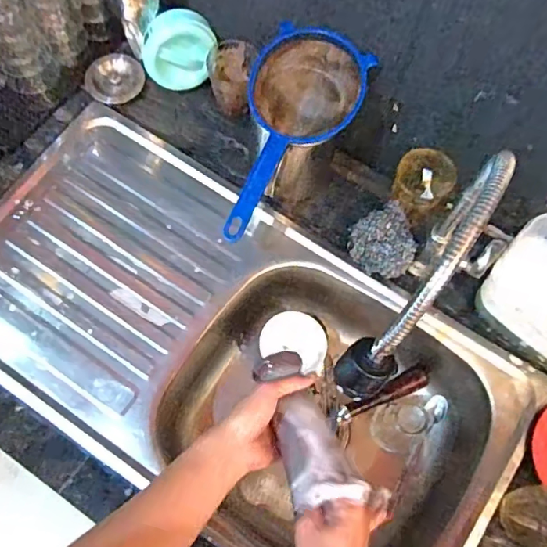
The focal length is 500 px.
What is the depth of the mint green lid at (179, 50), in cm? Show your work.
Opposite edges: (179, 8), (179, 92)
Physical span ≈ 11.6 cm
Span in pixels = 92 - 8 = 84 px
Distance from the camera = focal length * physical span / span in pixels = 500 * 11.6 / 84 = 69.0 cm
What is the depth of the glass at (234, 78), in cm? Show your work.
Opposite edges: (234, 39), (225, 115)
Physical span ≈ 10.7 cm
Span in pixels = sqrt((234 - 225)^2 + (115 - 39)^2) = 77 px
Distance from the camera = focal length * physical span / span in pixels = 500 * 10.7 / 77 = 69.5 cm
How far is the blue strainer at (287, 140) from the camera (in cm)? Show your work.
Opposite edges: (314, 27), (236, 241)
Physical span ≈ 27.3 cm
Span in pixels = sqrt((314 - 236)^2 + (241 - 27)^2) = 228 px
Distance from the camera = focal length * physical span / span in pixels = 500 * 27.3 / 228 = 59.9 cm
